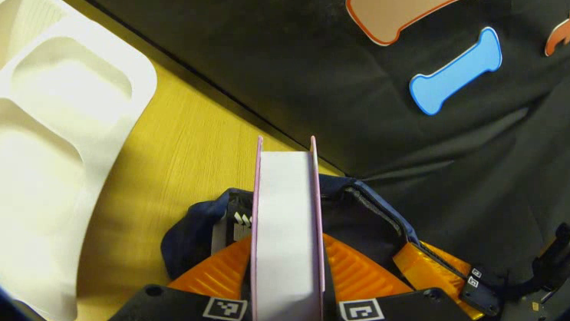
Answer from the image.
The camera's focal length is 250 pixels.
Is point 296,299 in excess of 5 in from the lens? nope
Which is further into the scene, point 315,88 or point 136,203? point 315,88
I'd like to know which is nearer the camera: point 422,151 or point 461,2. point 461,2
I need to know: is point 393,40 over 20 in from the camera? nope
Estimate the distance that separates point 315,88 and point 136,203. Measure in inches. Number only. 15.4
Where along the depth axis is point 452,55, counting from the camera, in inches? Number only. 15.4
